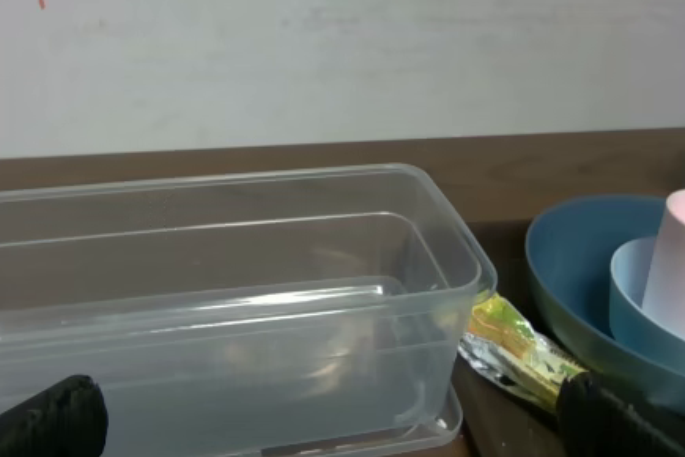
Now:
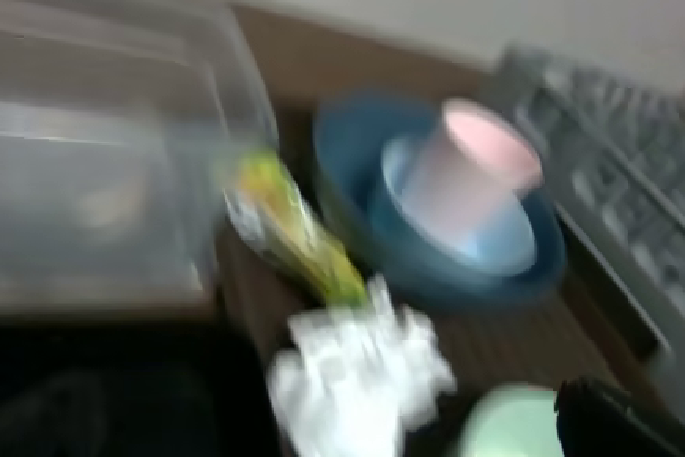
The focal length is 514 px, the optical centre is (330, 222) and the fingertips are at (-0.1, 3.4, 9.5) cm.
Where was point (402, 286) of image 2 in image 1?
[676, 405]
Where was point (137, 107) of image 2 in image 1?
[349, 267]
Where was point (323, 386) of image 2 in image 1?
out of view
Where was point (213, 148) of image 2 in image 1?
[438, 303]
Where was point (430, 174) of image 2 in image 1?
[672, 273]
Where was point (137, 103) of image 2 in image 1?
[348, 262]
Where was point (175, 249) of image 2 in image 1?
[415, 402]
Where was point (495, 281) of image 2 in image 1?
out of view
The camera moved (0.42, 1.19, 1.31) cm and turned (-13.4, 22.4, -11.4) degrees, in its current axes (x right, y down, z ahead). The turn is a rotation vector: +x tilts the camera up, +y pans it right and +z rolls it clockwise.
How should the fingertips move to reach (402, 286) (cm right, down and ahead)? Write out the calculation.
Match in image 1: (676, 405)
Lens distortion: small, but the shift is too small to rely on once the turn is undone
Estimated depth ~ 31.3 cm
Right of the camera = (x - centre x) * depth / focal length = (402 - 330) * 31.3 / 514 = 4.4 cm
Down from the camera = (y - centre y) * depth / focal length = (286 - 222) * 31.3 / 514 = 3.9 cm
Offset = (right, down, depth) - fingertips = (4.4, 3.9, 31.3) - (-0.1, 3.4, 9.5) = (4.5, 0.5, 21.8) cm
Between the fingers? no
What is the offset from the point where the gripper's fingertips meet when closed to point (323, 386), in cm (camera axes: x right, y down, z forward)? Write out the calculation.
Match in image 1: out of view, so can't triangulate
Estimated depth ~ 23.8 cm
Right of the camera = (x - centre x) * depth / focal length = (323 - 330) * 23.8 / 514 = -0.3 cm
Down from the camera = (y - centre y) * depth / focal length = (386 - 222) * 23.8 / 514 = 7.6 cm
Offset = (right, down, depth) - fingertips = (-0.3, 7.6, 23.8) - (-0.1, 3.4, 9.5) = (-0.2, 4.2, 14.3) cm
Between the fingers? no
